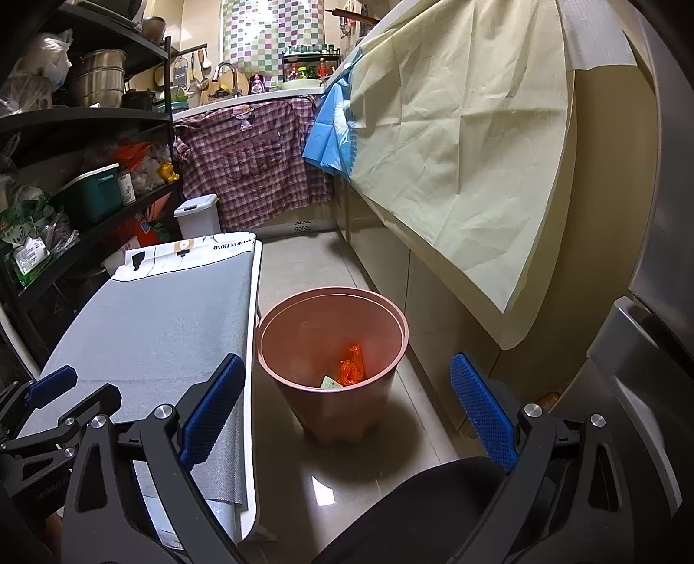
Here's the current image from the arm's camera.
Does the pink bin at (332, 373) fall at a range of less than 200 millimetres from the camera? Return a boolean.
False
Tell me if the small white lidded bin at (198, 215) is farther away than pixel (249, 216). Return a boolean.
False
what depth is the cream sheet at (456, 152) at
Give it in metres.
Depth: 0.243 metres.
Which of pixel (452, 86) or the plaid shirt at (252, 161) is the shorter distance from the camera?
Pixel (452, 86) is nearer the lens.
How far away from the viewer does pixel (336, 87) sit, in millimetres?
Estimated at 802 millimetres.
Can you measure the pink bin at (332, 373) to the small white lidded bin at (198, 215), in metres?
Roughly 0.969 metres in a straight line.
